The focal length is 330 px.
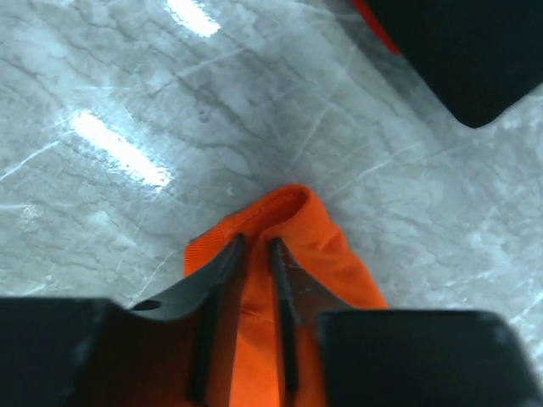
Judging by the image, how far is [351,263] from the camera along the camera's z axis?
158 millimetres

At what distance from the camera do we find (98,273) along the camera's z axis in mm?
153

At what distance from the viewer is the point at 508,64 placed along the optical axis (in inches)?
3.89

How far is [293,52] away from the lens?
0.13 m

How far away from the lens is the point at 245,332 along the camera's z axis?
0.16 meters

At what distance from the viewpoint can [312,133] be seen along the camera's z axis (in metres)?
0.14

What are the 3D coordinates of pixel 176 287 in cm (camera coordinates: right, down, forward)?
(-2.5, 2.2, 8.9)

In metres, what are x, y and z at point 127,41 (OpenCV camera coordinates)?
(-0.051, -0.059, 0.119)

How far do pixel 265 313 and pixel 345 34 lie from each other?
125mm

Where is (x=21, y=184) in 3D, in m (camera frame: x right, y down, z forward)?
(-0.101, -0.009, 0.133)

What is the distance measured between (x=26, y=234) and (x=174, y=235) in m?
0.06

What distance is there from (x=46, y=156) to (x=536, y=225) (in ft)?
0.77

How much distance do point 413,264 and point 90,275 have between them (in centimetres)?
16.0

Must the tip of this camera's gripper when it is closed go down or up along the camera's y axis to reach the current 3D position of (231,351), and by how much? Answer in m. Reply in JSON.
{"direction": "down", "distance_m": 0.029}

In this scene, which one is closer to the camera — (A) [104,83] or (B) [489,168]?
(A) [104,83]

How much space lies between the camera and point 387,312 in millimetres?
33

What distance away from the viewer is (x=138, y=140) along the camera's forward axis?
0.434 feet

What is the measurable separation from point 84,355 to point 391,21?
0.365ft

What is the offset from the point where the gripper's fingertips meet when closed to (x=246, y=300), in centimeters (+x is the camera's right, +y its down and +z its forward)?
(-0.5, 2.7, 0.6)

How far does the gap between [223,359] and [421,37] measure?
108 millimetres

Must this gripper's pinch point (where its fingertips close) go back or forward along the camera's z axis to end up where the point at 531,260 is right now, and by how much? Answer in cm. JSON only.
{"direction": "forward", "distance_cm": 3.2}

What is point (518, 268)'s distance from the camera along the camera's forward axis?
18.3 cm

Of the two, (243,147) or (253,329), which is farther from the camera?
(253,329)

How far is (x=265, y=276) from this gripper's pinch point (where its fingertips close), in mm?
16

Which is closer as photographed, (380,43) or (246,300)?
(380,43)
